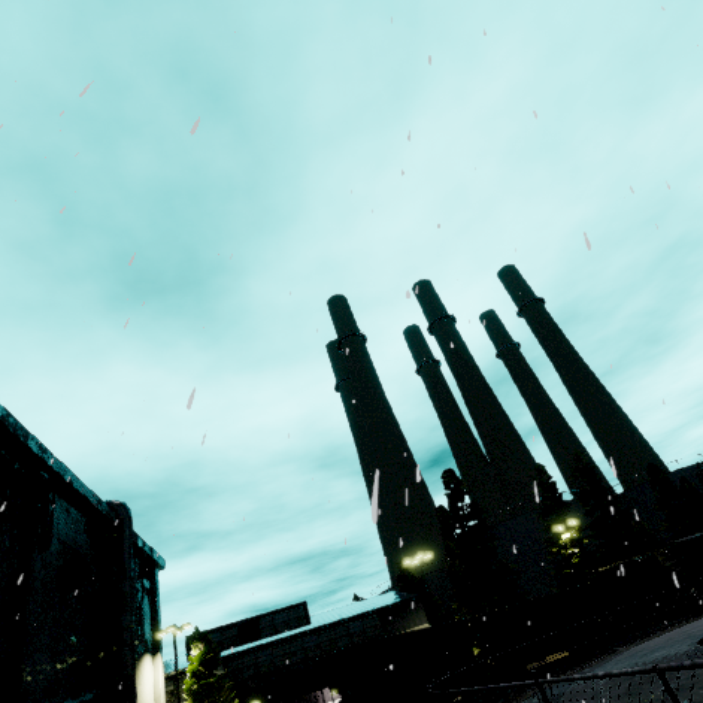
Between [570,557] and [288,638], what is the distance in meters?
27.4

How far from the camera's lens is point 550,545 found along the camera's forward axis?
157ft

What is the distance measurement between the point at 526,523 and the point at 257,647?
3165 cm

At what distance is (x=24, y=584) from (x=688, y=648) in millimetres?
28272

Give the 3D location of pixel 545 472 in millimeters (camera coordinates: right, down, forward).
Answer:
(20197, 12725, 49866)

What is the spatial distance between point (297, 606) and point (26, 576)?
2865 cm

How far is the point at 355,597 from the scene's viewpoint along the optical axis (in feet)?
212

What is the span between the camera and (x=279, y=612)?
4284 cm

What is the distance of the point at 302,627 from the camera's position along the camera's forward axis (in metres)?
42.1

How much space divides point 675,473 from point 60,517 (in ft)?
218

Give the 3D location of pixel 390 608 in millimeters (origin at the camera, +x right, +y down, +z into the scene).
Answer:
(3352, 22267, 40913)

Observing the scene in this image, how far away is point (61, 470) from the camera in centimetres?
2378

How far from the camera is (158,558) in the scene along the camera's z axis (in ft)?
126

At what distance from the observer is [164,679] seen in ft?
121

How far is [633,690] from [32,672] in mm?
22091

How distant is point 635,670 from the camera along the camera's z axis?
317 cm

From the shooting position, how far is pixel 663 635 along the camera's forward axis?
100ft

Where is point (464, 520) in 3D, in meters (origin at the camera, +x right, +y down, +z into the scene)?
(12.11, 18.14, 50.89)
